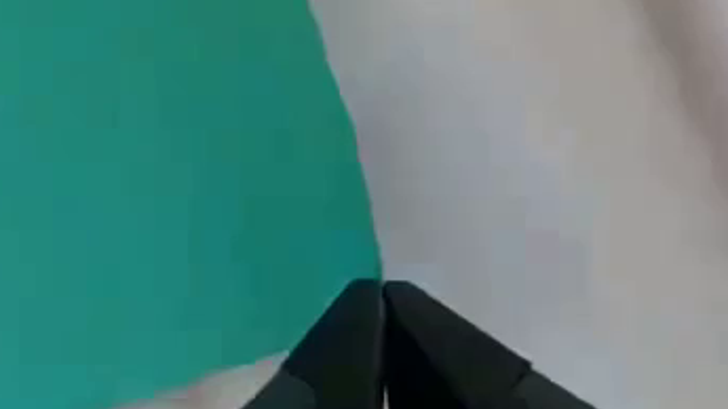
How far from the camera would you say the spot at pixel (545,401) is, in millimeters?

roughly 69 millimeters

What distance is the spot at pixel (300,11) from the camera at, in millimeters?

roughly 134 millimeters

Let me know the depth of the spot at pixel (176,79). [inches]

roughly 5.2 inches

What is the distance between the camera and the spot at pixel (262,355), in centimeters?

roughly 13.7 centimeters

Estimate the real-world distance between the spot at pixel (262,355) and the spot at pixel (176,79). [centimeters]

roughly 5.7 centimeters

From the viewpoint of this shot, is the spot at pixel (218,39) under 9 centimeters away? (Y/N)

N

